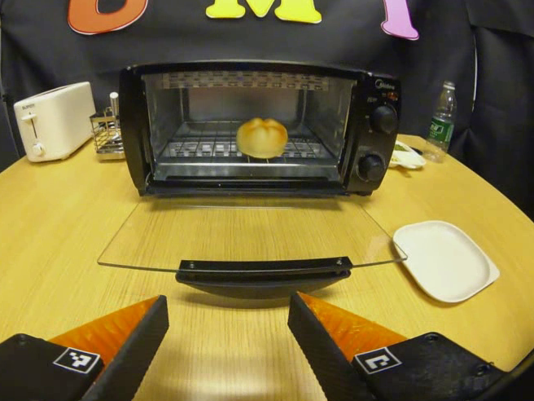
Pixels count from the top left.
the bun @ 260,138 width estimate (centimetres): 6.6
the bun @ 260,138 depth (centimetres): 32.0
